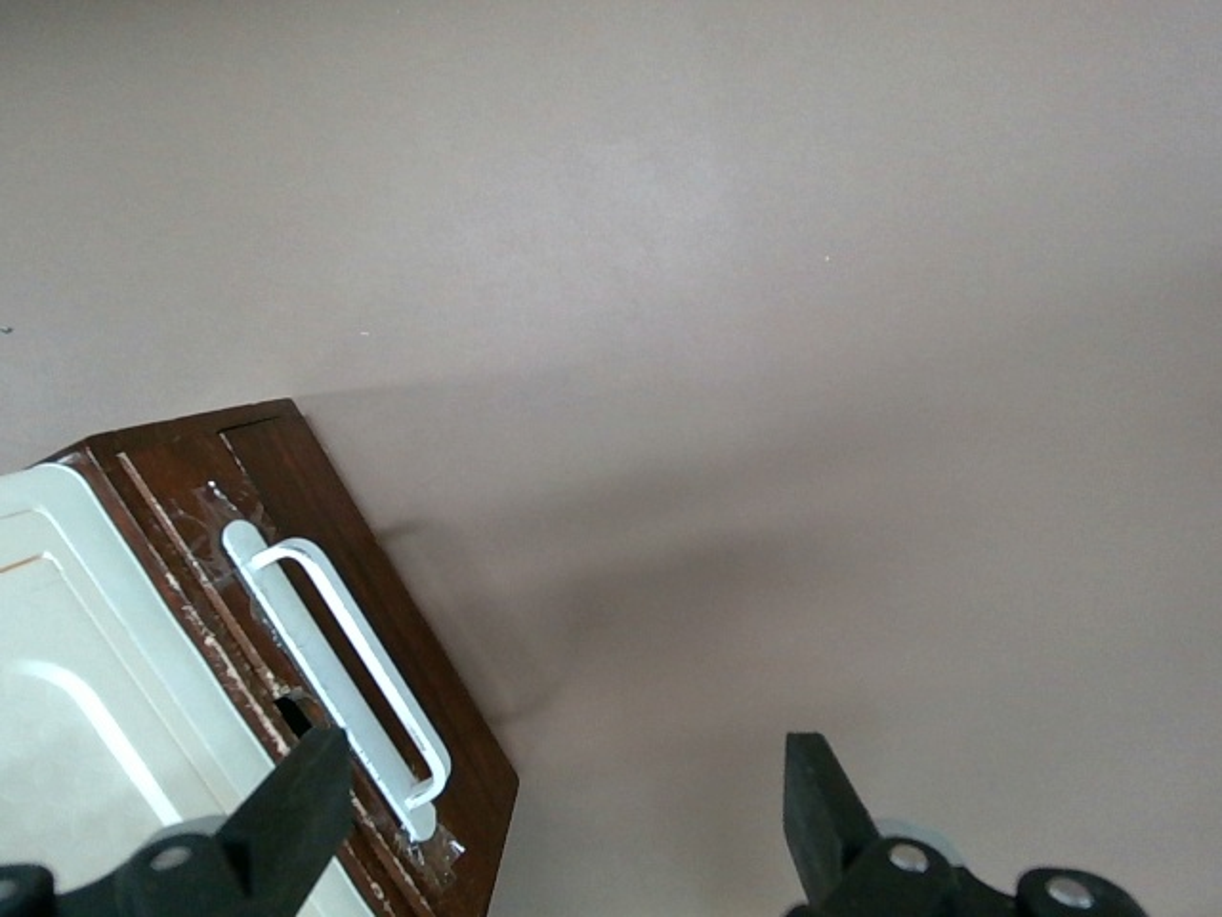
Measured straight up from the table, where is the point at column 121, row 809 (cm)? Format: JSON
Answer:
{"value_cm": 27.2}
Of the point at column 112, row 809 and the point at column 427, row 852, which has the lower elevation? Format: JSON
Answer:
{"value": "point at column 427, row 852"}
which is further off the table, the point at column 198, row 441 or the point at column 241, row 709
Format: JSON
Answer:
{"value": "point at column 241, row 709"}
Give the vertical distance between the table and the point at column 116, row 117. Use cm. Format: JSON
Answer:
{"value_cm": 0.0}
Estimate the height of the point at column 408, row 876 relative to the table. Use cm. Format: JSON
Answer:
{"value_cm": 20.1}
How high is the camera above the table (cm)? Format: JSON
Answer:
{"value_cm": 54.1}
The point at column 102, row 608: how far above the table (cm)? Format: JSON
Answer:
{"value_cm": 24.7}
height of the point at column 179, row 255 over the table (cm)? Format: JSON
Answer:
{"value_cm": 0.0}
